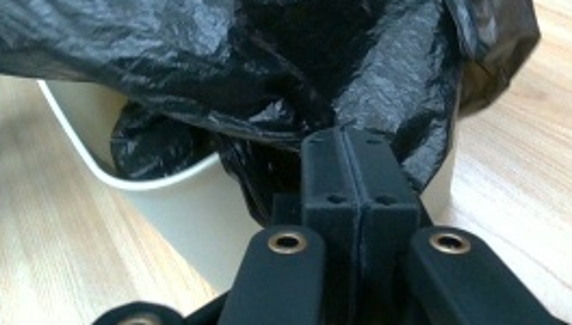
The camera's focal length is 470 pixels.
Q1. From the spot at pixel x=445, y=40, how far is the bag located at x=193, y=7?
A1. 78 millimetres

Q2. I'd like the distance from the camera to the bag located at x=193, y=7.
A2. 137 millimetres

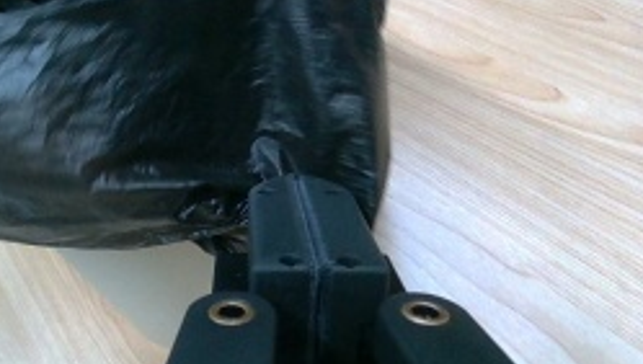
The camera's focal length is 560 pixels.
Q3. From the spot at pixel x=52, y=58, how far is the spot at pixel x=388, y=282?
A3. 102 millimetres

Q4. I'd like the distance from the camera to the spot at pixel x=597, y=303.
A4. 228 millimetres

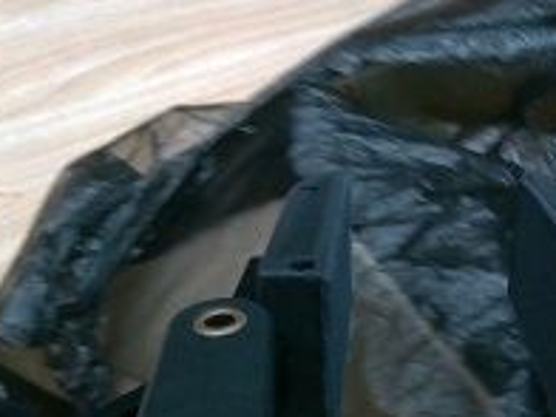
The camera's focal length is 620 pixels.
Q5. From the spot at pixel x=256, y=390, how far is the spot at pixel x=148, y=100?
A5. 307 millimetres

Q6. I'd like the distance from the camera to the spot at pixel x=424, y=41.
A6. 166 millimetres

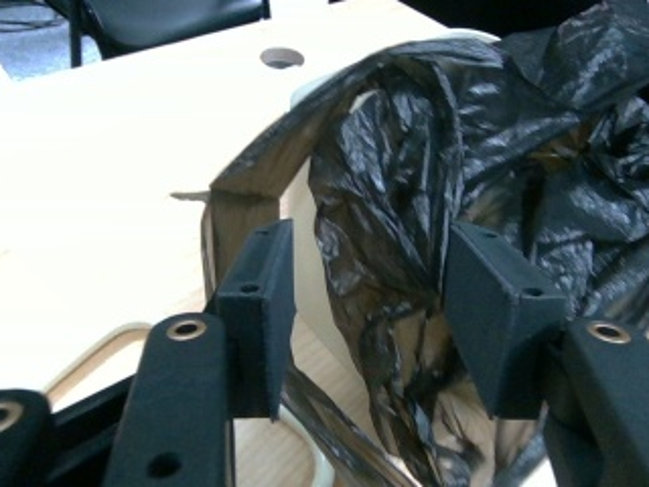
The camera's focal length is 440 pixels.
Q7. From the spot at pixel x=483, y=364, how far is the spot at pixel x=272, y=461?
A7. 182 millimetres

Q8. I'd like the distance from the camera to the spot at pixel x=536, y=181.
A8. 170 millimetres

